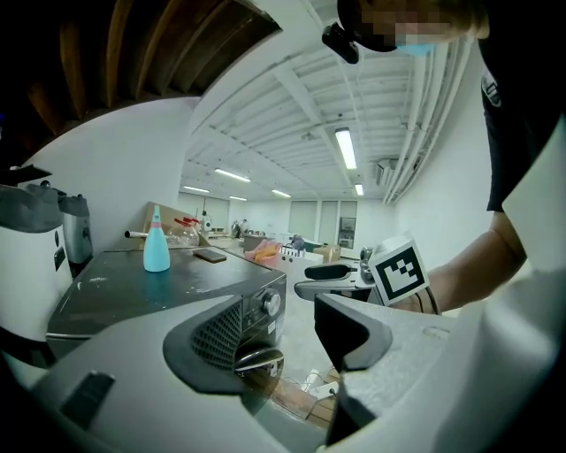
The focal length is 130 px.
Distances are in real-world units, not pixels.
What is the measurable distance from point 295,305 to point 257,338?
6.738 ft

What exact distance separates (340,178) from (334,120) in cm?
254.4

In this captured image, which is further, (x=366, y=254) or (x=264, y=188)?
(x=264, y=188)

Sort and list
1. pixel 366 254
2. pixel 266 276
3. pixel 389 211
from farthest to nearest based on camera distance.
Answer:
pixel 389 211
pixel 266 276
pixel 366 254

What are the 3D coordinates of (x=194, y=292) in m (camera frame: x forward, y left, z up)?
(0.257, 0.207, -0.151)

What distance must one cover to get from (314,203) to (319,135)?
321.7cm

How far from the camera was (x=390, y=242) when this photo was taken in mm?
166

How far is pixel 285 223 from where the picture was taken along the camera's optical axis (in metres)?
5.407

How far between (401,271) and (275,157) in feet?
12.077

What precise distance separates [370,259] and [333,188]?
5.297m

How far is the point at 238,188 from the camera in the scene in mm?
5332

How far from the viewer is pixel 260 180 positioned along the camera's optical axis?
16.039 ft

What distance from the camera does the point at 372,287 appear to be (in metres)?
0.144

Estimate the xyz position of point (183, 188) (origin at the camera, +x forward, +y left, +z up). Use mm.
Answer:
(4752, 4231, 1684)

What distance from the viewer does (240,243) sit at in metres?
6.142

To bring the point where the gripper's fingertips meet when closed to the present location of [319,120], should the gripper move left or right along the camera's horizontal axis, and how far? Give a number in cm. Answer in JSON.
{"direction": "right", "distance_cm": 49.2}

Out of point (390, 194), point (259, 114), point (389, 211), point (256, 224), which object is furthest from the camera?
point (256, 224)

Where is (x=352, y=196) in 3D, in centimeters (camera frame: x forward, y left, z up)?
(475.5, -268.5, 119.6)

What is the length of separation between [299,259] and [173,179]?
2873 mm

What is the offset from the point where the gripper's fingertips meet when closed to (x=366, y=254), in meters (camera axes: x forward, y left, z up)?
(0.087, -0.129, 0.009)

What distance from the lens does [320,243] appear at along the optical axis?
5.170 metres

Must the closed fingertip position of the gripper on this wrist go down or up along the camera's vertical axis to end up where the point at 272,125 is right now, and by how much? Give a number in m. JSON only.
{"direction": "up", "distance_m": 1.835}

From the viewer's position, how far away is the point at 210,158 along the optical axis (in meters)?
3.350

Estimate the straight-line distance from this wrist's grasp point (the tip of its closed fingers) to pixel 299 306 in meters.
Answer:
2.352

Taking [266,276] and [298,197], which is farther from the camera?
[298,197]

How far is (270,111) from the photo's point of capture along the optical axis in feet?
5.333

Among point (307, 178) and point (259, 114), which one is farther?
point (307, 178)
